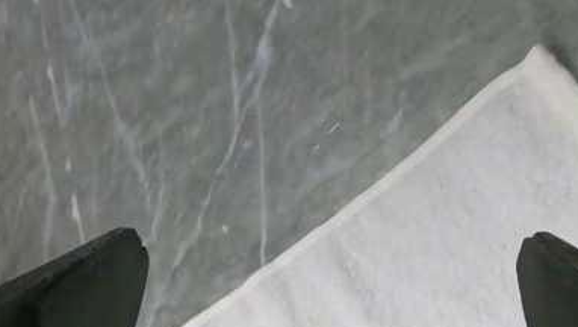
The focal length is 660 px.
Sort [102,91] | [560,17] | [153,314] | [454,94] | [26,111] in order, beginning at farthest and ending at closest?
[26,111], [102,91], [153,314], [454,94], [560,17]

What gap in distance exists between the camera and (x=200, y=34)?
42.7 centimetres

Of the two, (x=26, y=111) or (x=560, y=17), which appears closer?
(x=560, y=17)

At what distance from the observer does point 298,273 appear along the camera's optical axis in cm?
35.8

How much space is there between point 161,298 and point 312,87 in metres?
0.188

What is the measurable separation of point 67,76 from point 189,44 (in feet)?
0.515

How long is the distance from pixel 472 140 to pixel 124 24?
0.980 feet

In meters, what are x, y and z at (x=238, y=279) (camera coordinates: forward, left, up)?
(0.397, 0.029, -0.069)

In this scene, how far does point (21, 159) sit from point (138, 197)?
0.181 m

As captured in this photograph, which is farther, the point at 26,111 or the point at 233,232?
the point at 26,111

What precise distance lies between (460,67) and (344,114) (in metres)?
0.071

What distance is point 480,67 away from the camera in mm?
287

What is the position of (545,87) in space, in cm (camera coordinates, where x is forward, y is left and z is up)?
(26.3, -10.7, 3.2)

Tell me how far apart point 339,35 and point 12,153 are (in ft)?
1.262

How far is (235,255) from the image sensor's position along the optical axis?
0.399 meters

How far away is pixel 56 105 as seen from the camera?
557mm

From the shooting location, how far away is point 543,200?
0.263 m

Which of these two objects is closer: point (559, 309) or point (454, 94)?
point (559, 309)

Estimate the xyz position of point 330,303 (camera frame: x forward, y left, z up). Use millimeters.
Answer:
(342, -22, -73)

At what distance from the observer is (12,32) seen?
616 mm

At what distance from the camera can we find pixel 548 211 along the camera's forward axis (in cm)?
26.1

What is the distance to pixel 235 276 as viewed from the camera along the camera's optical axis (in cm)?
39.9

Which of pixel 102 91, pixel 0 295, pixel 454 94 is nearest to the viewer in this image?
pixel 0 295
